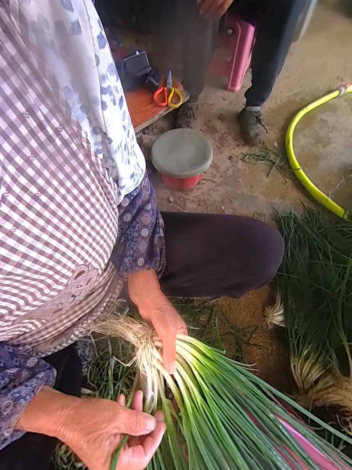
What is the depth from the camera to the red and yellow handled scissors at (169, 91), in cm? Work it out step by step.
Edge pixels: (169, 70), (169, 107)
True size across the line of sight ≈ 13.6 cm
Apparent size = 107 − 70 = 37 px
Focal length ≈ 190 px
Depth = focal length × true size / apparent size = 190 × 13.6 / 37 = 69.8 cm
